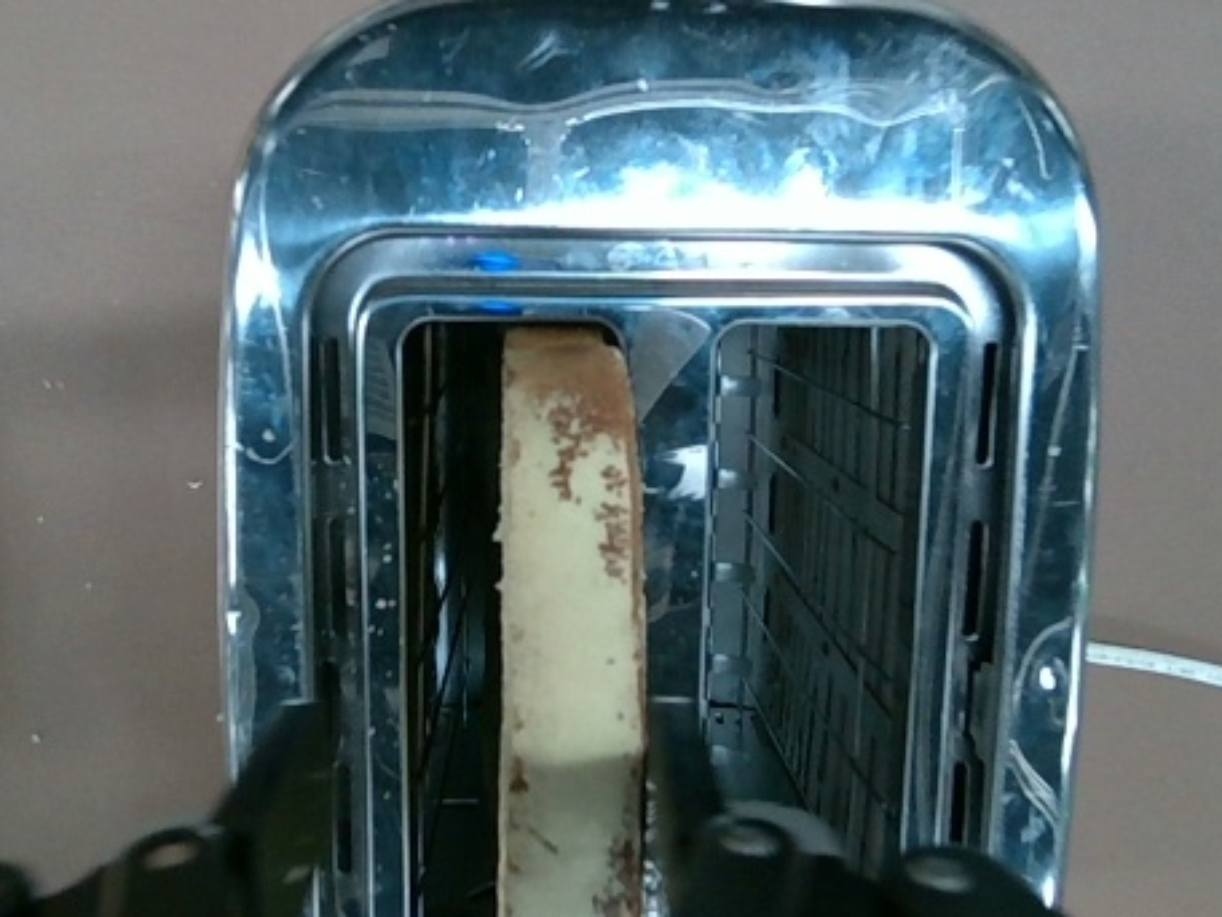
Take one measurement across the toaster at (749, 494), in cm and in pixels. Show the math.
Actual size: about 14.8 cm
Edge pixels: (223, 494), (1092, 494)
Apparent size = 1092 - 223 = 869 px
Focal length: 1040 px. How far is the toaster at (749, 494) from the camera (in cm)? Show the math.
Distance = focal length * actual size / apparent size = 1040 * 14.8 / 869 = 17.7 cm
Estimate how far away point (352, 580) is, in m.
0.178
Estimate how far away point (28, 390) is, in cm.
35.1
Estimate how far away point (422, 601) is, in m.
0.202
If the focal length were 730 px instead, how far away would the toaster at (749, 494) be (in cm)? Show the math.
Distance = focal length * actual size / apparent size = 730 * 14.8 / 869 = 12.4 cm
